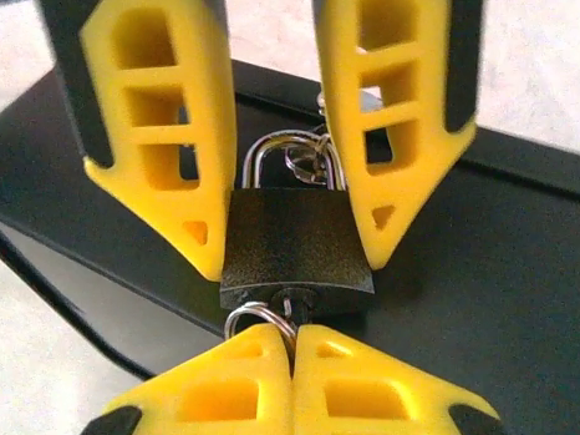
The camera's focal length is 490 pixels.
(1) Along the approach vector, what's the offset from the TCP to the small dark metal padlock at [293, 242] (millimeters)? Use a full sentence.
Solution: Along the gripper's pointing direction, the small dark metal padlock at [293, 242] lies ahead of the fingertips by 19 millimeters.
